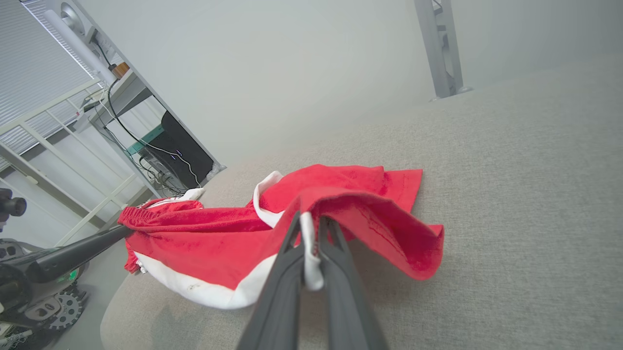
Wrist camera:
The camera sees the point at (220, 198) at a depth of 0.502 m.
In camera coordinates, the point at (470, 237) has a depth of 0.187 m.
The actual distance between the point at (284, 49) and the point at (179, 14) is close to 0.349 m.
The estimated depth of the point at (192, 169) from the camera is 1.773 m.
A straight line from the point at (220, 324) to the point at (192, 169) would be 1.718 m long.
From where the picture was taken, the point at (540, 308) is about 0.136 m away.
